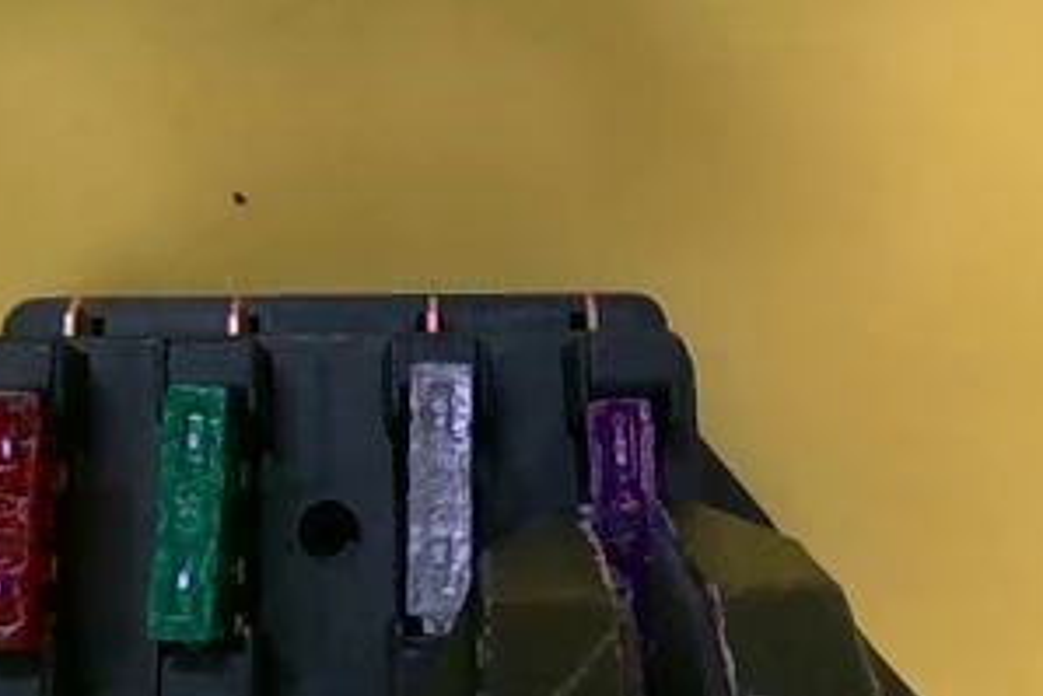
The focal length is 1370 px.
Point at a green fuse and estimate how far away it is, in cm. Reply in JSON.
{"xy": [194, 515], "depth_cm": 11.6}
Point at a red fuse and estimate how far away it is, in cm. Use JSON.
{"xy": [5, 522], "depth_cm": 11.7}
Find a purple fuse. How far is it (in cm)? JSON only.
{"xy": [621, 456], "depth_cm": 11.6}
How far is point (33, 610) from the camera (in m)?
0.12
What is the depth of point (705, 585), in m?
0.08
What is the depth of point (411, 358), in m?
0.12
